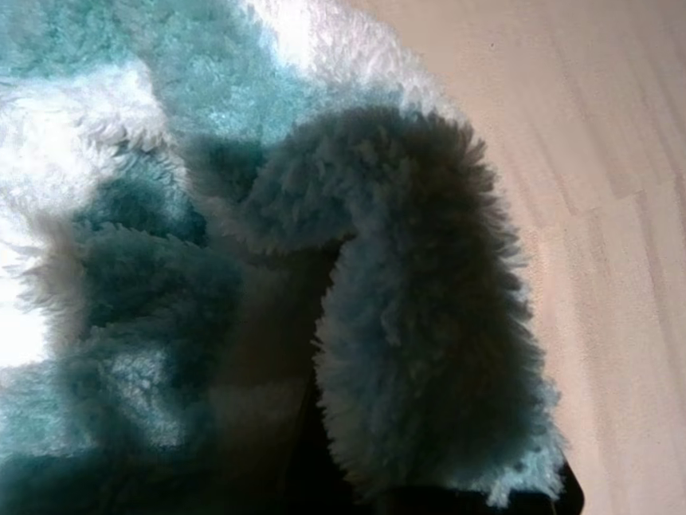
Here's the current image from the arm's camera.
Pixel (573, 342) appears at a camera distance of 0.17 meters.
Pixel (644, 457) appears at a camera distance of 0.18 meters.
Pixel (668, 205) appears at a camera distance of 0.19 meters.
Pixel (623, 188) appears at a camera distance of 0.18 meters.
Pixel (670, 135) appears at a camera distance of 0.19 meters.
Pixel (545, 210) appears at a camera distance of 0.17 meters.
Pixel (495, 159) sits 0.17 meters from the camera.
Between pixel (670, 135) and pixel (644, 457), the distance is 0.12 meters.
